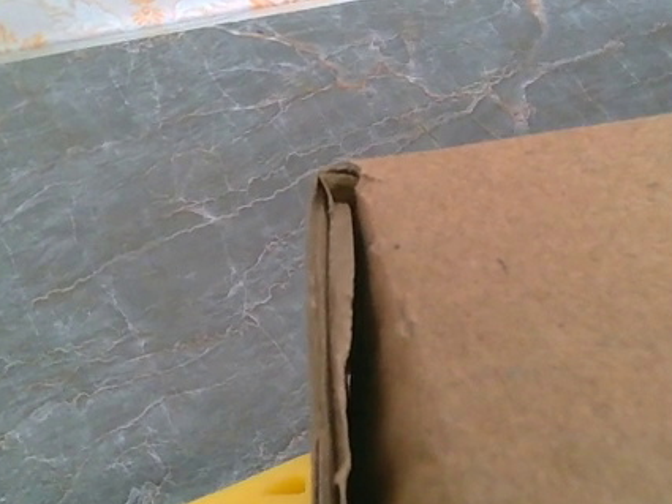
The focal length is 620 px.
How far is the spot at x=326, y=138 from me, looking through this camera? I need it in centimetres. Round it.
The depth is 26 cm.

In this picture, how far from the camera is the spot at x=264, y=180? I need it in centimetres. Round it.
Maybe 25 cm.

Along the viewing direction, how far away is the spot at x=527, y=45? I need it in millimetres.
It's about 282 mm away.

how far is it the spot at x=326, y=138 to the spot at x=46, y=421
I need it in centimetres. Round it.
I get 15 cm.

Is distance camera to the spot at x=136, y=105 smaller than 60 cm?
Yes.

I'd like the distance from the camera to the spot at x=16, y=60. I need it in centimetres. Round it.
Maybe 28 cm.

